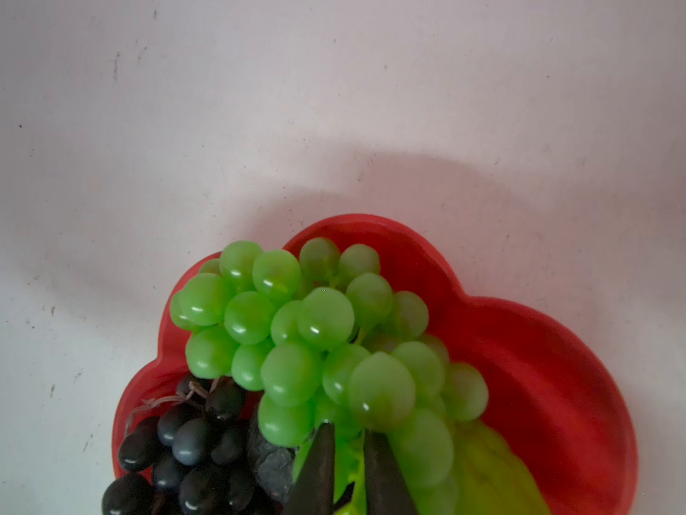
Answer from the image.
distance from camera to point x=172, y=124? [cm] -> 23.4 centimetres
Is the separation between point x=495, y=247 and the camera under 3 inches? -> nope
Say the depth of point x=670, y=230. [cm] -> 13.9 centimetres
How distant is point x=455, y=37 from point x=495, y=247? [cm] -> 11.2 centimetres
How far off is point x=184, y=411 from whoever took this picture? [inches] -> 6.4 inches
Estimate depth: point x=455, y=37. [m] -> 0.172 metres
